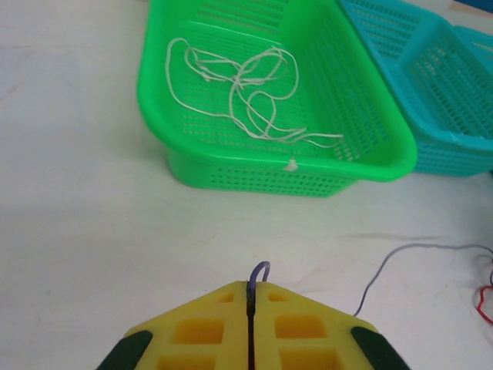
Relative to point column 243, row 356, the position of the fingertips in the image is higher.
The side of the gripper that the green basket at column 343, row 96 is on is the right.
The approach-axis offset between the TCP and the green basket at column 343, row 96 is 13 in.
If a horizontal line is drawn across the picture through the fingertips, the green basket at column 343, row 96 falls above it.
